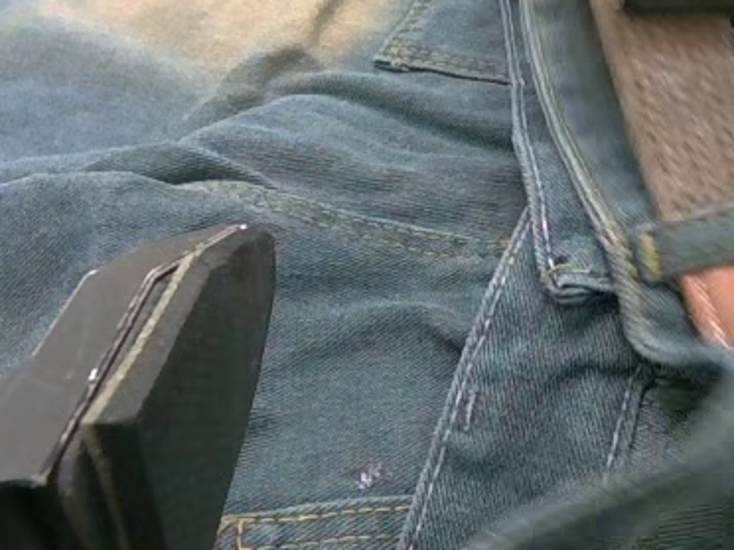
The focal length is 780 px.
Pixel (407, 549) is how far from the camera? Tell me briefly.
Answer:
It's roughly 16.5 centimetres from the lens.
Pixel (484, 276) is how far from the camera? Tell me briefly.
Answer:
It's roughly 21.5 centimetres from the lens.
Pixel (717, 241) is how far from the camera? Tell me briefly.
Answer:
It's roughly 17.5 centimetres from the lens.
